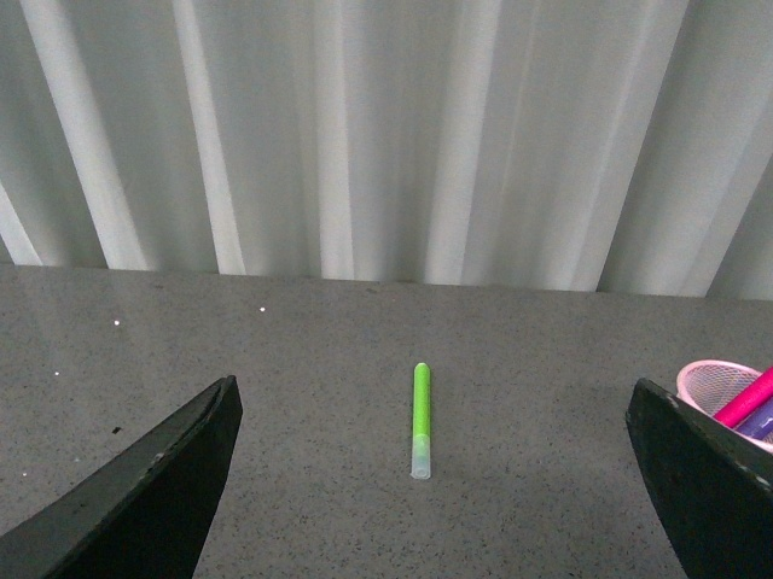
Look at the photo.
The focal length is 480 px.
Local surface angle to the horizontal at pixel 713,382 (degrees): 69 degrees
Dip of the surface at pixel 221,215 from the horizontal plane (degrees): 83 degrees
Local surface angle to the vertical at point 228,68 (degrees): 2 degrees
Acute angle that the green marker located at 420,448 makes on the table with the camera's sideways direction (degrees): 86 degrees
